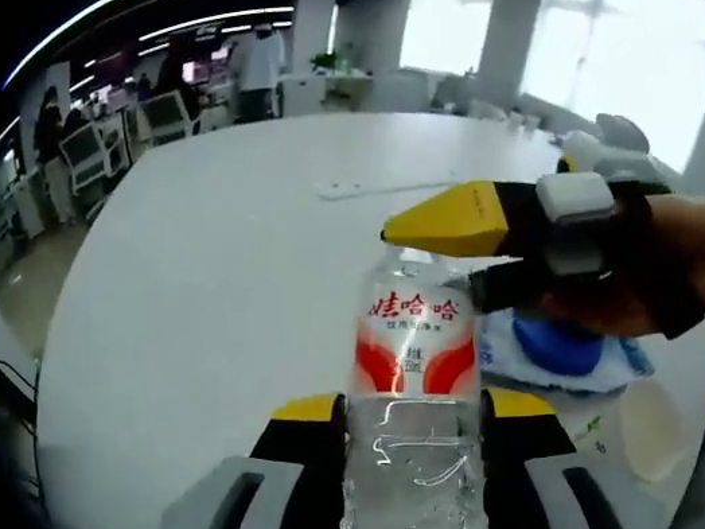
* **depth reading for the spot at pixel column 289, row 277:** 28.4 cm
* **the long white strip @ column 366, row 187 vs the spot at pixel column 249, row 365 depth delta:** 23.1 cm
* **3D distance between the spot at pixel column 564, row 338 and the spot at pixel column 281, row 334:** 25.6 cm
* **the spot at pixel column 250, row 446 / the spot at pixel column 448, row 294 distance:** 16.7 cm
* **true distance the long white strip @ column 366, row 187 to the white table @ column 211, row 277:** 27.0 cm
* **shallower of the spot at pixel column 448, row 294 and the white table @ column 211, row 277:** the spot at pixel column 448, row 294
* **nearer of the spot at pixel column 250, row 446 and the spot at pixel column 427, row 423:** the spot at pixel column 427, row 423
